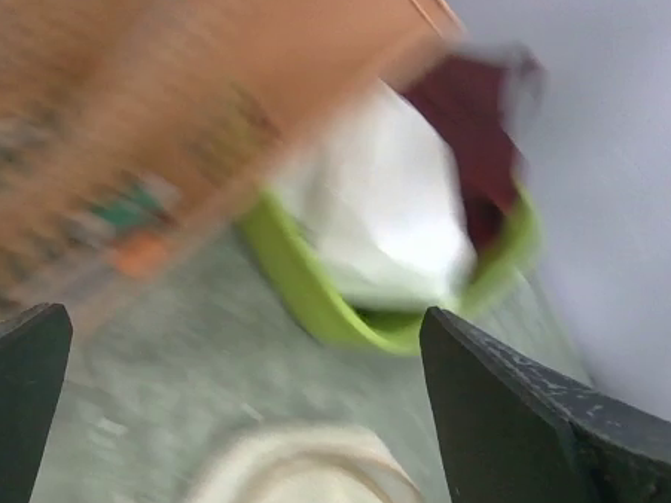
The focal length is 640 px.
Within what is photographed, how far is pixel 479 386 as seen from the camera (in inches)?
4.34

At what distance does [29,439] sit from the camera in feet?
0.399

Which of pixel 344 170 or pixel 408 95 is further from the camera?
pixel 408 95

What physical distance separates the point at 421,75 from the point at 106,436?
426mm

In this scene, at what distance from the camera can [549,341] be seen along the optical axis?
78.9cm

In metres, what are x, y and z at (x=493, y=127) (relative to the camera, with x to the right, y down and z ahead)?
(0.144, -0.115, 0.609)

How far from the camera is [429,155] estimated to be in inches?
21.71

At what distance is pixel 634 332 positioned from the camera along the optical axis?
84.1 centimetres

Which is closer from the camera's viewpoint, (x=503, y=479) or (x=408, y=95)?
(x=503, y=479)

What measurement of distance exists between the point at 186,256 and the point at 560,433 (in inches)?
17.27

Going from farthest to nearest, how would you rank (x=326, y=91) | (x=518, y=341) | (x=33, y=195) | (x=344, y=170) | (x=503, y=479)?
(x=518, y=341), (x=344, y=170), (x=33, y=195), (x=326, y=91), (x=503, y=479)

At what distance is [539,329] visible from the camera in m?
0.783

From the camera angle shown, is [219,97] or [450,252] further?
[450,252]

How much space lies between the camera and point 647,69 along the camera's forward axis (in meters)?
0.761

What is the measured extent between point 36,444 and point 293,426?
0.388 metres

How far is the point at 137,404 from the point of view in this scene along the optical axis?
0.425 metres

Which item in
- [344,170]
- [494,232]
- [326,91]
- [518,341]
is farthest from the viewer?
[518,341]

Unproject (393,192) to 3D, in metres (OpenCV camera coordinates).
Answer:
(0.044, -0.047, 0.514)

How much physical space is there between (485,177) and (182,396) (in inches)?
12.87

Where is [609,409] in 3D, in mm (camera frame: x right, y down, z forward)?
(37, 22, 92)

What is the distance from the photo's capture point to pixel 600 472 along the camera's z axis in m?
0.073

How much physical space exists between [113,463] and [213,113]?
240mm

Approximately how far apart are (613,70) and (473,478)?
777 millimetres
